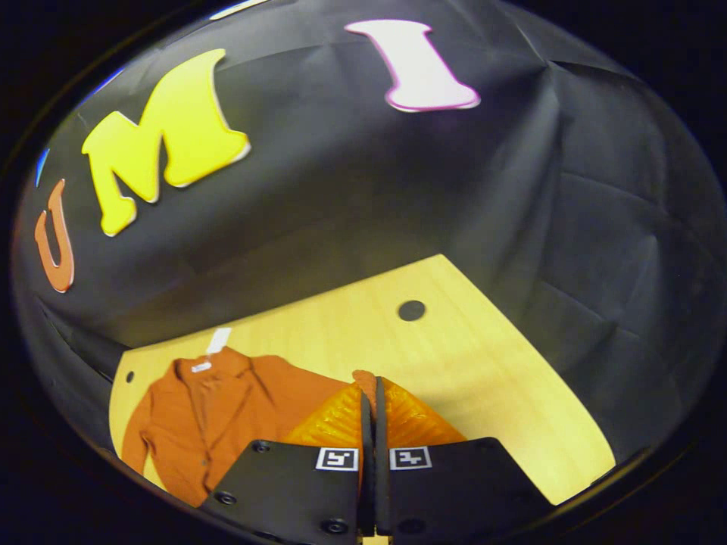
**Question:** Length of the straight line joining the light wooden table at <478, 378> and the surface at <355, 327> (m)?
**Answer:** 0.243 m

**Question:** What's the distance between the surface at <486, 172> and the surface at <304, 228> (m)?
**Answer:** 0.396 m

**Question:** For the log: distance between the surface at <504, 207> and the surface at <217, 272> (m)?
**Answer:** 0.650 m

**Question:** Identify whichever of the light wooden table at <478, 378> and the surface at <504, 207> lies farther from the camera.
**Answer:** The surface at <504, 207>

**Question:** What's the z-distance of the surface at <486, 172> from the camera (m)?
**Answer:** 0.430 m

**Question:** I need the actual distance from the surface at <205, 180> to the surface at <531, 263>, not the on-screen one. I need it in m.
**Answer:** 0.799 m

